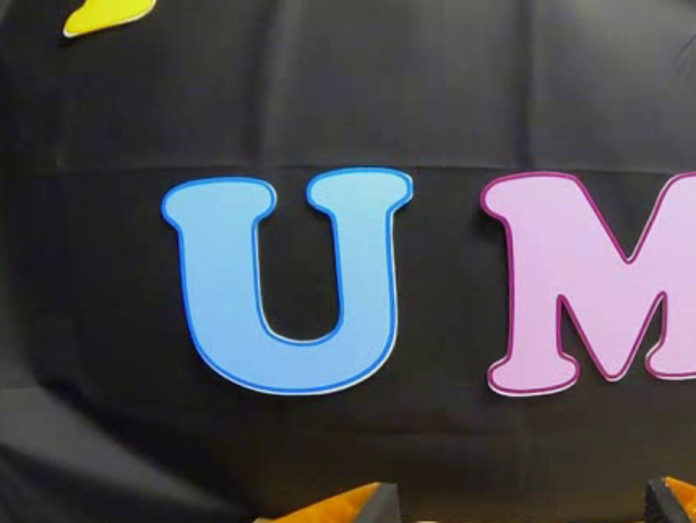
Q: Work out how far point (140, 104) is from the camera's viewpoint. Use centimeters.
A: 72 centimeters
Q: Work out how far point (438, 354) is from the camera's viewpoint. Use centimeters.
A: 65 centimeters
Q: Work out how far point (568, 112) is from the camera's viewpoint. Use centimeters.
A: 61 centimeters
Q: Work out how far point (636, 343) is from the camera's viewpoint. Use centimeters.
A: 59 centimeters
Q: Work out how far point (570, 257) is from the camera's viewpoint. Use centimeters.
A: 60 centimeters
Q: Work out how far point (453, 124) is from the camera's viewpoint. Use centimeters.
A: 64 centimeters
